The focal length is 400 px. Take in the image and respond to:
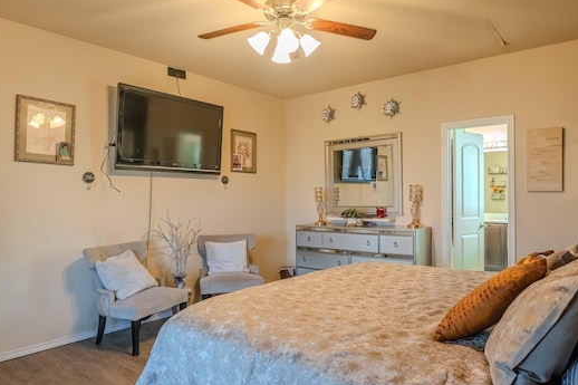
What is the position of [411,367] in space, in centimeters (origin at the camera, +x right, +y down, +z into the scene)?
(38, 54, 119)

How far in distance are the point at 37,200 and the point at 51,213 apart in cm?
16

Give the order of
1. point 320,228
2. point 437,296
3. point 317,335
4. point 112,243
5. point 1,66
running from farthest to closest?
point 320,228 > point 112,243 > point 1,66 > point 437,296 > point 317,335

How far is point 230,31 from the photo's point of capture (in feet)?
8.99

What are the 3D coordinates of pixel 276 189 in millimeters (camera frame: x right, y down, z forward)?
(-171, -46, 5566)

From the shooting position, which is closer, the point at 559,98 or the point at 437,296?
the point at 437,296

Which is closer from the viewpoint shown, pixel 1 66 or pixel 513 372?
pixel 513 372

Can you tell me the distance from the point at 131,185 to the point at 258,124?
76.1 inches

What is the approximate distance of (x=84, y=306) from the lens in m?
3.69

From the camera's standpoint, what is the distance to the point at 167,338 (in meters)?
1.79

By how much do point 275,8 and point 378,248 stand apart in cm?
266

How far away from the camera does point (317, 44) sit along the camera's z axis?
2.73 m

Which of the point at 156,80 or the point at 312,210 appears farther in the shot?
the point at 312,210

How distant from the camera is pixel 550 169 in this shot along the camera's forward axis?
11.7ft

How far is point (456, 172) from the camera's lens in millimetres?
4341

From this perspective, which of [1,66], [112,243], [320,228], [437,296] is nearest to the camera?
[437,296]

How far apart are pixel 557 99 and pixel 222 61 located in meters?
3.26

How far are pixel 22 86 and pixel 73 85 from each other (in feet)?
1.29

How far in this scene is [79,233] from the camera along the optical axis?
3.69 metres

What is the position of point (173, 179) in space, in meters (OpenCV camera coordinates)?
(-1.24, -0.14, 4.39)

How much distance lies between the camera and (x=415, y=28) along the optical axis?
326 cm

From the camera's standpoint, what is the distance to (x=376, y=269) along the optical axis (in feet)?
9.07

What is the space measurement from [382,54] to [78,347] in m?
3.81
